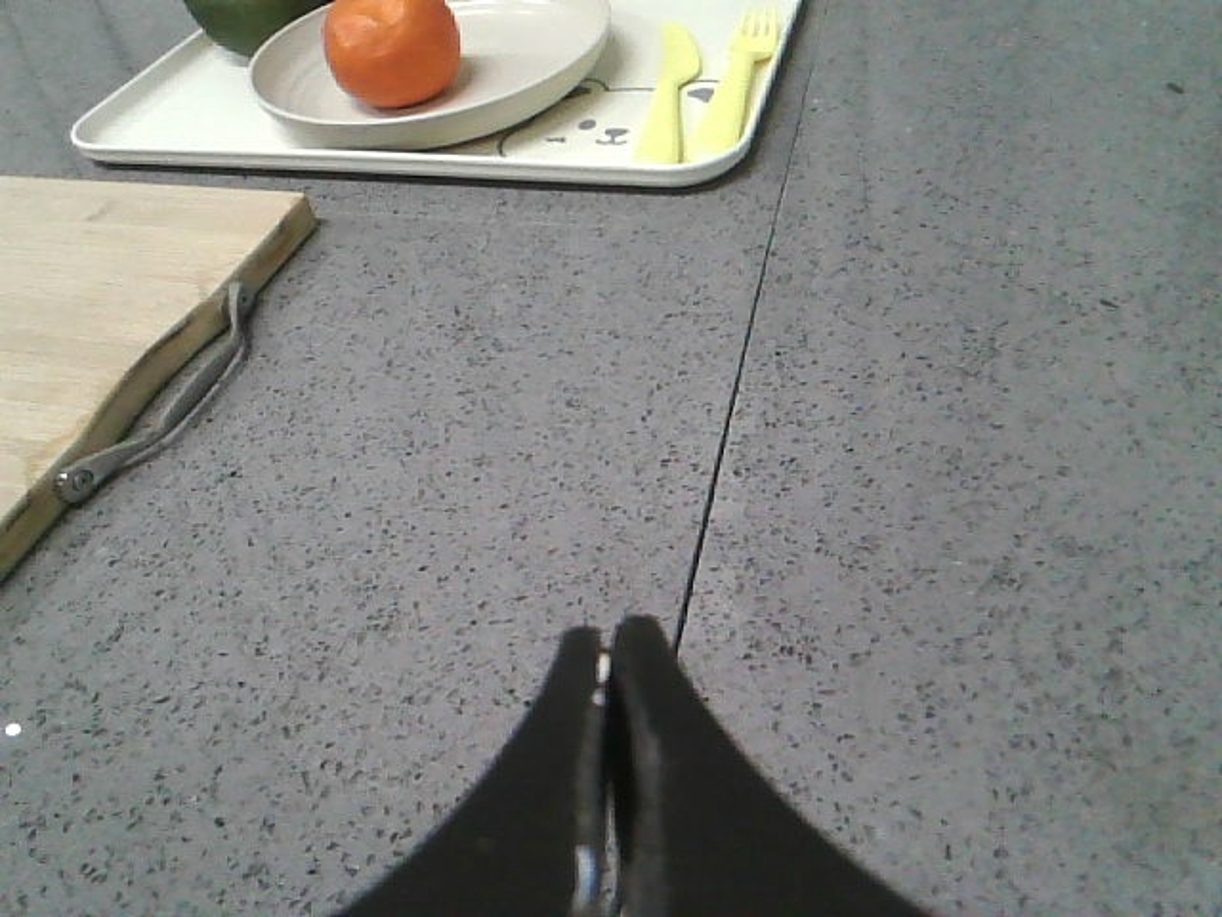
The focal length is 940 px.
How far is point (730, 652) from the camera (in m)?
0.25
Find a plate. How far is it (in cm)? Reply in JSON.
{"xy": [527, 48], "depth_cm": 55.5}
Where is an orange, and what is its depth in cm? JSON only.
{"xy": [392, 48], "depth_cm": 47.2}
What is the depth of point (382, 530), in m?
0.30
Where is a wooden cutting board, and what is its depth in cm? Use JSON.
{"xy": [117, 268], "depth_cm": 40.2}
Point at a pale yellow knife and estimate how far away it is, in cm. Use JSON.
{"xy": [659, 144], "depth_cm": 44.5}
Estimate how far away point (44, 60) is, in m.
0.63
